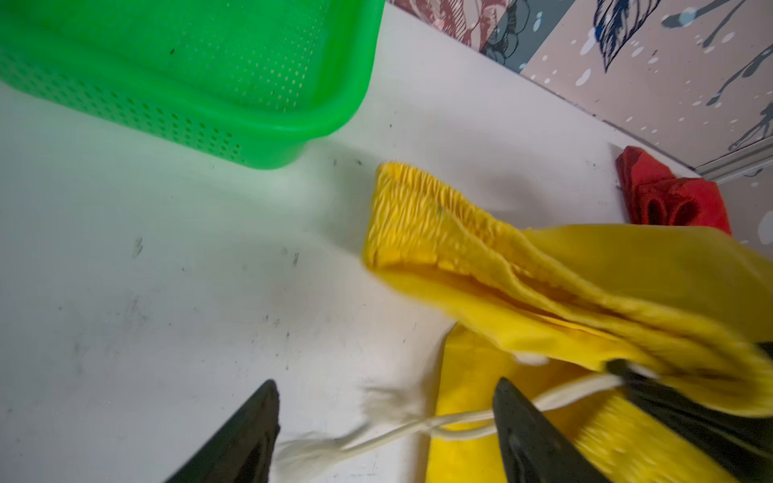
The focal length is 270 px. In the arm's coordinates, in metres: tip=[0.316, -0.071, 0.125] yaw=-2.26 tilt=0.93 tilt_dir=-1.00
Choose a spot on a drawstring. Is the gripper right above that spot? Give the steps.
Drawstring: pixel (418, 427)
Where the gripper would land: (319, 376)
Error right in the picture ≈ 0.078 m
Error up in the picture ≈ -0.035 m
Picture right, in the arm's axes = (cos(yaw), sin(yaw)) = (cos(-2.26), sin(-2.26)) = (-0.636, -0.772)
Picture up, in the arm's axes = (-sin(yaw), cos(yaw)) = (0.772, -0.636)
Move = error right × picture right + error up × picture up = 0.078 × (-0.636, -0.772) + (-0.035) × (0.772, -0.636) = (-0.077, -0.038) m
New position = tip + move = (0.316, -0.071) + (-0.077, -0.038) = (0.239, -0.109) m
Distance to move = √((-0.077)² + (-0.038)²) = 0.086 m
Lined up (within 0.02 m)? 0.086 ≥ 0.02, so no
